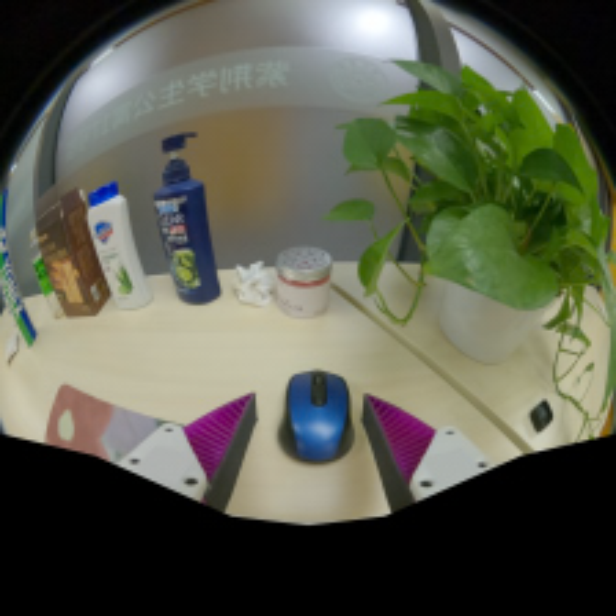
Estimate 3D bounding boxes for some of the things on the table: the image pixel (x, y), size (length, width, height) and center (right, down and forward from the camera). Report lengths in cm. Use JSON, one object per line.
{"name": "blue computer mouse", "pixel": [317, 419], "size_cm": [7.7, 5.4, 4.0], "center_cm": [0.8, 9.2, 18.6]}

